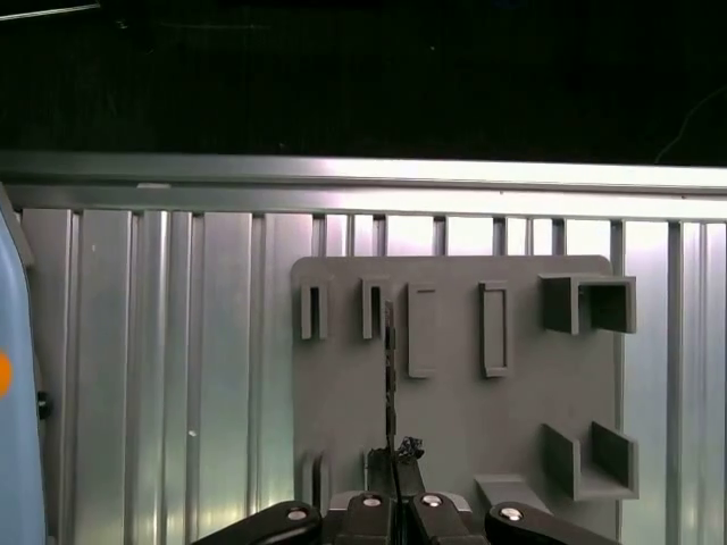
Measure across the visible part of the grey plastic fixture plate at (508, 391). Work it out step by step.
True span ≈ 21.0 cm
Opposite edges: (294, 396), (618, 396)
Apparent span = 618 - 294 = 324 px
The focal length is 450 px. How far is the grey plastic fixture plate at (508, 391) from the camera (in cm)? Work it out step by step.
Distance = focal length * true span / apparent span = 450 * 21.0 / 324 = 29.2 cm
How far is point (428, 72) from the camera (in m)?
1.022
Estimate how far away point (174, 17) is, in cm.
102.2
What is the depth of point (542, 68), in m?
1.043
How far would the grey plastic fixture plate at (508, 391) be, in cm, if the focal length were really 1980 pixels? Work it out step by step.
Distance = focal length * true span / apparent span = 1980 * 21.0 / 324 = 128.3 cm
